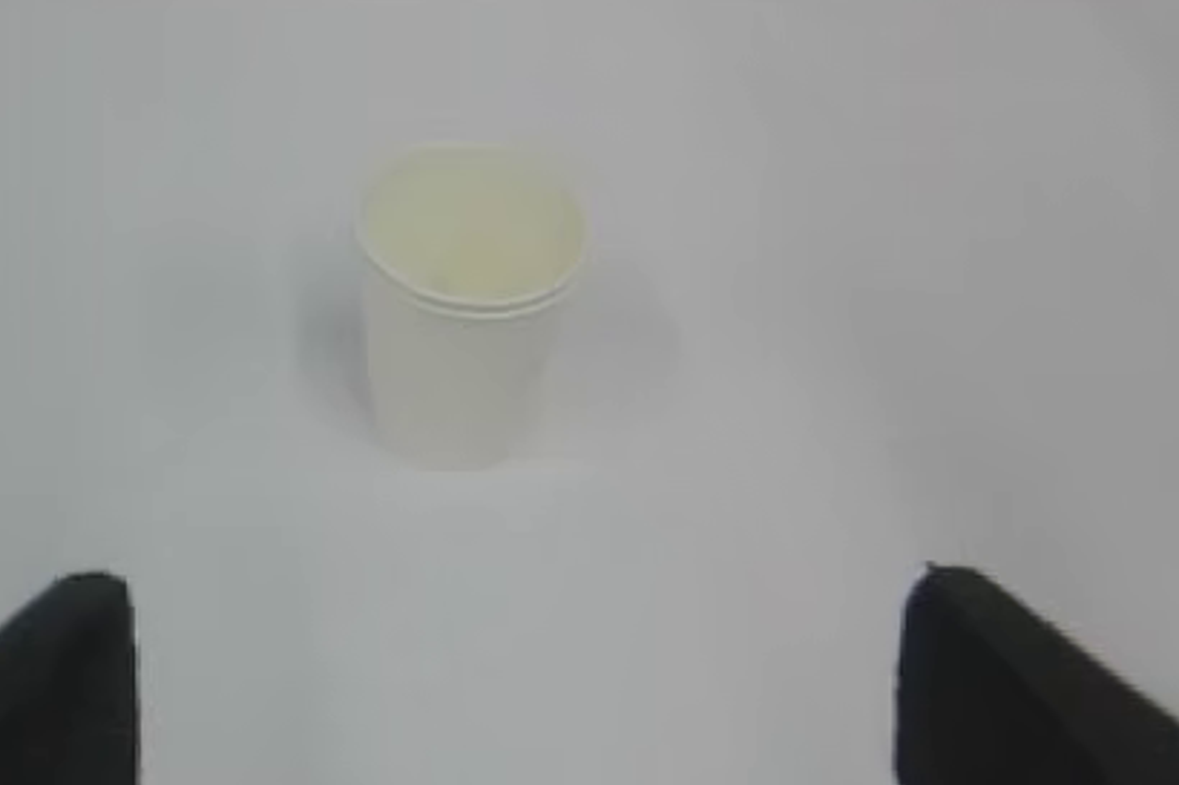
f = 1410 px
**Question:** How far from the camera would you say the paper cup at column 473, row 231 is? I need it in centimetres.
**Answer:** 45.7 cm

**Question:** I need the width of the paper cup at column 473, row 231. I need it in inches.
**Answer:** 2.3 in

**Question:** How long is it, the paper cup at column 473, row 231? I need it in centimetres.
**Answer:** 10.0 cm

